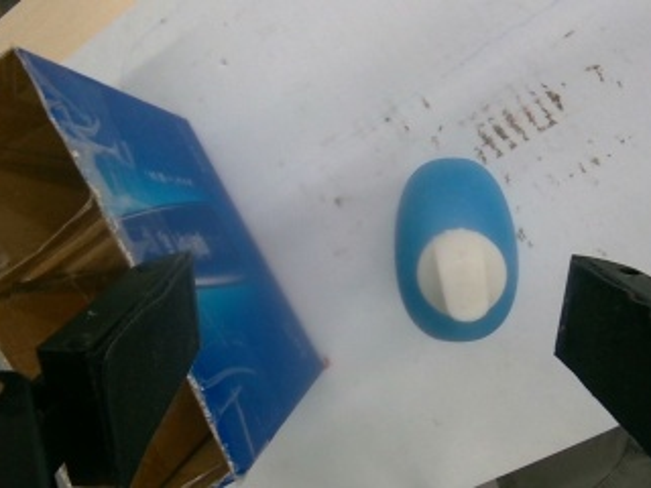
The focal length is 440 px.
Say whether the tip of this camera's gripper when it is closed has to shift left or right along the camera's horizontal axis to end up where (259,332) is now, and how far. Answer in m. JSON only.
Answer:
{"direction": "left", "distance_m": 0.056}

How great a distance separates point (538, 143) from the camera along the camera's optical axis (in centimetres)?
33.0

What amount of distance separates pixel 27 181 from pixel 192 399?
203 millimetres

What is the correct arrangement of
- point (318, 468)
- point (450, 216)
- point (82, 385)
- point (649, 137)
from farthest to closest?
point (318, 468)
point (649, 137)
point (450, 216)
point (82, 385)

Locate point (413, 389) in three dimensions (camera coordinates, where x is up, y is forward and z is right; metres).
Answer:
(-0.119, 0.360, 0.073)

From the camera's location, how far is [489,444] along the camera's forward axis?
350mm

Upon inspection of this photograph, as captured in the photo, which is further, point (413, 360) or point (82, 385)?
point (413, 360)

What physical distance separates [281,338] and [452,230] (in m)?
0.193

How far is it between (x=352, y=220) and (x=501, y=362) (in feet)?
0.534

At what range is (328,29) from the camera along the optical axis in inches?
14.12

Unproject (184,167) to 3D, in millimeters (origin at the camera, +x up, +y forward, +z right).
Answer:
(56, 327, -104)

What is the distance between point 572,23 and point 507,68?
0.054 m

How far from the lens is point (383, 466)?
1.212ft

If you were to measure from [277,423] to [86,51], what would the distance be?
1.208 feet

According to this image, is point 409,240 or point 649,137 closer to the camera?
point 409,240

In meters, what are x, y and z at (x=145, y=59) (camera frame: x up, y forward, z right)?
(0.163, 0.392, -0.160)

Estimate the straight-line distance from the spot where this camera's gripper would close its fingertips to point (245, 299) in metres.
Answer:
0.206

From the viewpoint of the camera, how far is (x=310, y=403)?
37.9 centimetres

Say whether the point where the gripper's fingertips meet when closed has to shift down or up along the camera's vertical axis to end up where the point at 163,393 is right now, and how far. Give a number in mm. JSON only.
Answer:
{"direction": "down", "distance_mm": 20}

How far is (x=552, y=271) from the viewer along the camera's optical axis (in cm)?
33.3

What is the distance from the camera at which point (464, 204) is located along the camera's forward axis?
7.28 inches

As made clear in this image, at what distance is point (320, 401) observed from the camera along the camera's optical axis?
1.237 feet

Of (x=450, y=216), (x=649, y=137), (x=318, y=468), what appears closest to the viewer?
(x=450, y=216)

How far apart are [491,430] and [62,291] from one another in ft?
1.094

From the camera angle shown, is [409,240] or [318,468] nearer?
[409,240]

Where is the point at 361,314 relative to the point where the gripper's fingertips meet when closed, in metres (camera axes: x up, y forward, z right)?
(-0.050, 0.252, 0.018)

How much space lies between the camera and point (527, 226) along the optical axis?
33.5 centimetres
